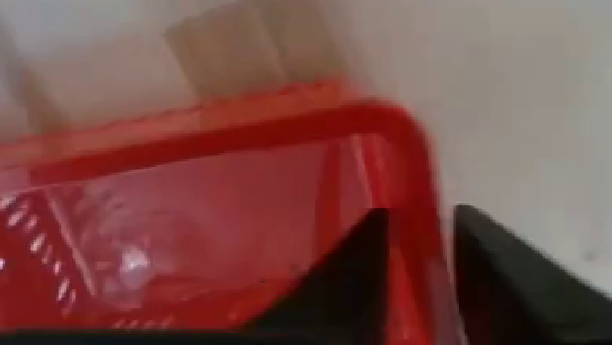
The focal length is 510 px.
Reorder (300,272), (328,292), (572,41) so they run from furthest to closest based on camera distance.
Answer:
(300,272) > (572,41) > (328,292)

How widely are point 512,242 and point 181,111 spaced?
82 mm

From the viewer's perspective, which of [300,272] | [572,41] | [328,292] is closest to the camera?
[328,292]

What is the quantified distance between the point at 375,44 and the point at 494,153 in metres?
0.04

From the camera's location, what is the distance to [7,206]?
0.14 meters

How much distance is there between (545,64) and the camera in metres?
0.11

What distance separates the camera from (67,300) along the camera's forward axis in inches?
5.94

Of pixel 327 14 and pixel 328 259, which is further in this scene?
pixel 327 14

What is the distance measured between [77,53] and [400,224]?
0.09 meters

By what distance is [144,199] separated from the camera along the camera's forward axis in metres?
0.14

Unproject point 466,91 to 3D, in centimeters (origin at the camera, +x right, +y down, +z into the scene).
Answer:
(3.9, -2.0, 11.9)

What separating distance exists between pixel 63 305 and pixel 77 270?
0.045ft

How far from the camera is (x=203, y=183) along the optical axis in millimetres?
131

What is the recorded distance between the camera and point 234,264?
0.14 meters

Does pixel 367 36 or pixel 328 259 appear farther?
pixel 367 36

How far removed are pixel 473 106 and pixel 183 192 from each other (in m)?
0.08

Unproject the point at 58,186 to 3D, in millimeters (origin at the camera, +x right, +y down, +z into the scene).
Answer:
(-62, 3, 136)

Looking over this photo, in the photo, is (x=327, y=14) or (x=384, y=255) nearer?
(x=384, y=255)

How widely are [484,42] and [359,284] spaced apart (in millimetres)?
72

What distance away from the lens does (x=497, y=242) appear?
0.08m

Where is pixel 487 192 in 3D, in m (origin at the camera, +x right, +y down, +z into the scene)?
(0.049, 0.006, 0.131)

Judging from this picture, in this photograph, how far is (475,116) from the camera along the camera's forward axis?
0.399ft

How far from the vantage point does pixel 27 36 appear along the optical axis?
125 millimetres
